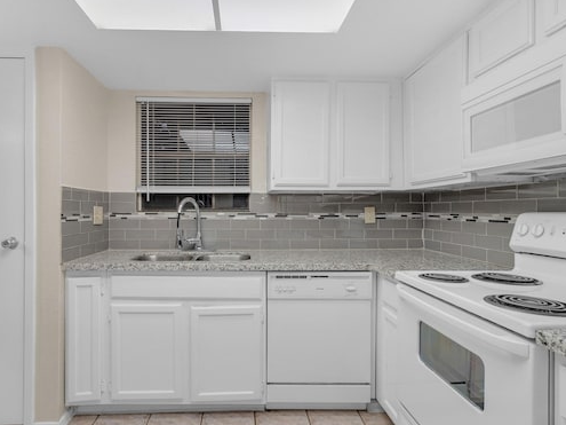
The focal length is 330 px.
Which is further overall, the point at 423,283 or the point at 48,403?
the point at 48,403

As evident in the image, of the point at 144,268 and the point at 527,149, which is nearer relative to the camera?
the point at 527,149

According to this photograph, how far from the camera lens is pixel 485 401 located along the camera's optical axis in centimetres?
106

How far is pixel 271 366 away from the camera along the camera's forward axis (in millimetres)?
1947

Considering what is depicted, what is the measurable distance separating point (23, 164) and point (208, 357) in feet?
4.98

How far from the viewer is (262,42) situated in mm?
1816

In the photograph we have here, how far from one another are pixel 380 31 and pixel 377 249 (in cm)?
154

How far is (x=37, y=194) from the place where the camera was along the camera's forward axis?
1733 millimetres

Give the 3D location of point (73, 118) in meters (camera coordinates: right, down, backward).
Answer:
(-1.28, -0.57, -1.92)

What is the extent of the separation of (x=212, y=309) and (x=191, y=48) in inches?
58.6

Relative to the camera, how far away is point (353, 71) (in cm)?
227

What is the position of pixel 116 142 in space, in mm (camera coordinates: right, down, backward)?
(-1307, -541, -2478)

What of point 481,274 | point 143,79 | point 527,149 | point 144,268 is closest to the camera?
point 527,149

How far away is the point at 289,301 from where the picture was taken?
6.46 feet

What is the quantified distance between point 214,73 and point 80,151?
100 cm

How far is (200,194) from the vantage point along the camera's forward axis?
2583 millimetres

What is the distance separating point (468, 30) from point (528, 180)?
2.56 feet

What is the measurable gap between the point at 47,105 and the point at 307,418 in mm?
2329

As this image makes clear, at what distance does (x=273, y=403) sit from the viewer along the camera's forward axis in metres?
1.97

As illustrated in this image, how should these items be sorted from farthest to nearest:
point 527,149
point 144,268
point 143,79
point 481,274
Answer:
1. point 143,79
2. point 144,268
3. point 481,274
4. point 527,149

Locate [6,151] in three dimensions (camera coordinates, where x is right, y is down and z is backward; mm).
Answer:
(-1544, -337, -1710)

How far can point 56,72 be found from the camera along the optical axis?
1771 mm
